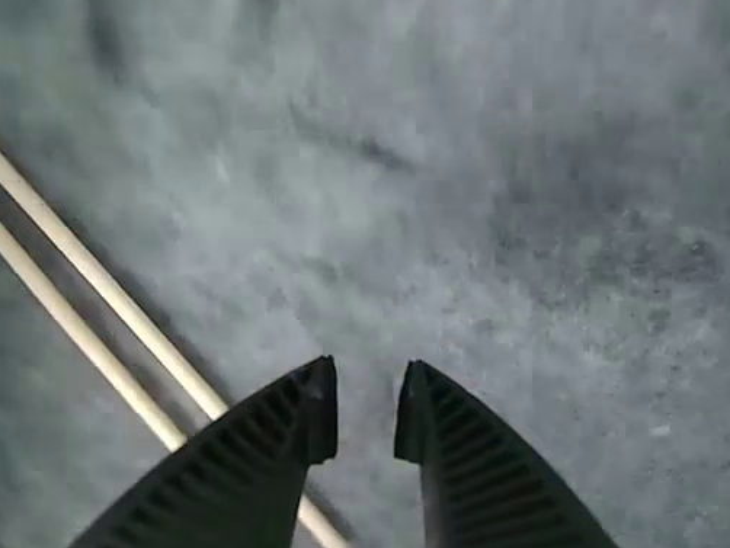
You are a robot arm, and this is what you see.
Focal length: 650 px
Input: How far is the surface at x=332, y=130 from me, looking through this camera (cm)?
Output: 18.0 cm
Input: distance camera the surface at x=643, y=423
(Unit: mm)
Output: 189 mm
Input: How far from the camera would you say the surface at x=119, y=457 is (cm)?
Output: 20.4 cm
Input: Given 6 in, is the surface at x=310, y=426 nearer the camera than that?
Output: yes
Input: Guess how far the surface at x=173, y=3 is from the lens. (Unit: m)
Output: 0.177 m
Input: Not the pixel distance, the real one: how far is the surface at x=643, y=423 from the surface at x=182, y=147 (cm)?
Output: 15.3 cm
